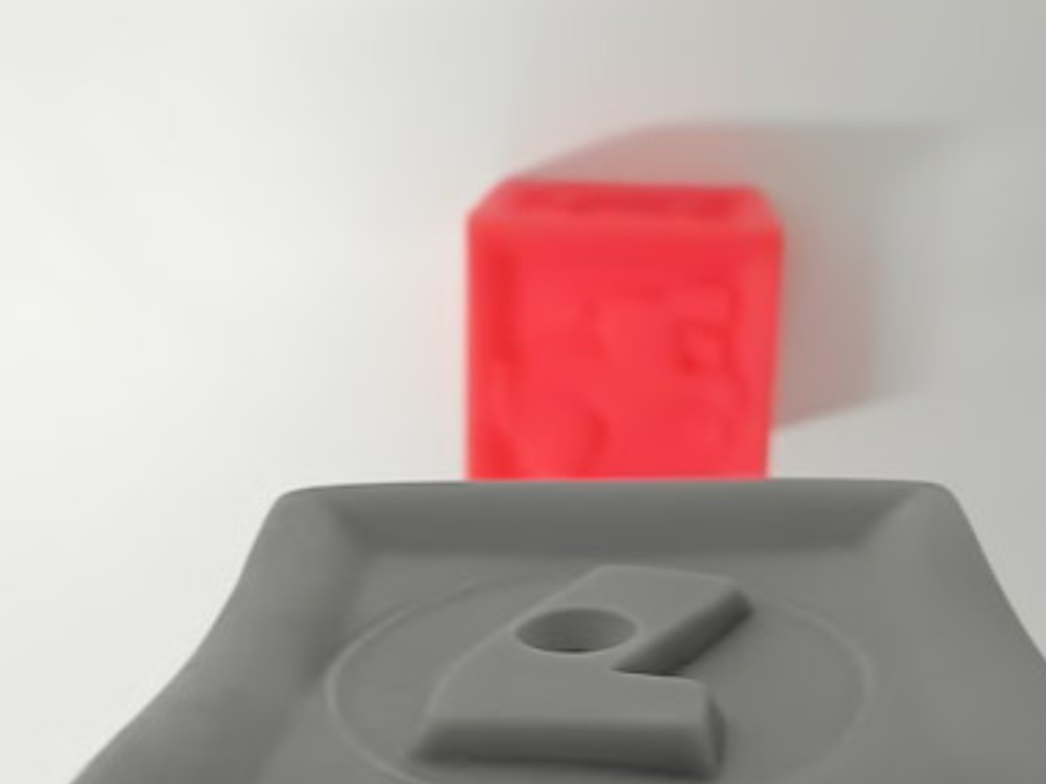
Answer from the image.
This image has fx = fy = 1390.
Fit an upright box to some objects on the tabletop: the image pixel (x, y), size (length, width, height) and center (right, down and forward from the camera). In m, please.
- red block: [616, 329]; [0.052, 0.047, 0.053]; [0.020, -0.014, 0.266] m

